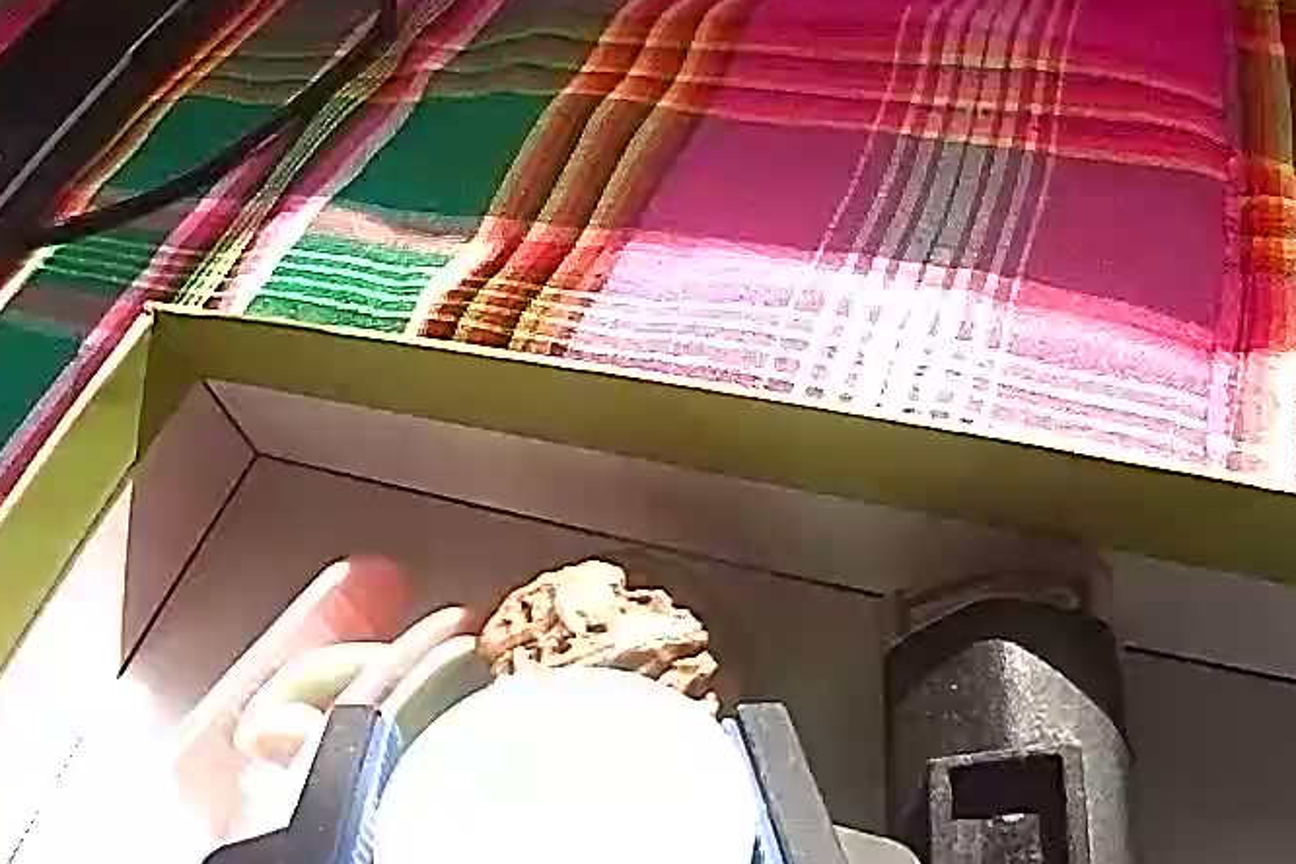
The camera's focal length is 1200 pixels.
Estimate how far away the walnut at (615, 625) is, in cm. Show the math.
True size ≈ 2.4 cm
Opposite edges: (497, 610), (707, 638)
Size in pixels = √((707 − 497)² + (638 − 610)²) = 212 px
Depth = focal length × true size ÷ size in pixels = 1200 × 2.4 ÷ 212 = 13.6 cm
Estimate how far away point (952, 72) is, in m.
0.207
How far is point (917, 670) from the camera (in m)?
0.115
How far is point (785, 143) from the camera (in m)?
0.207
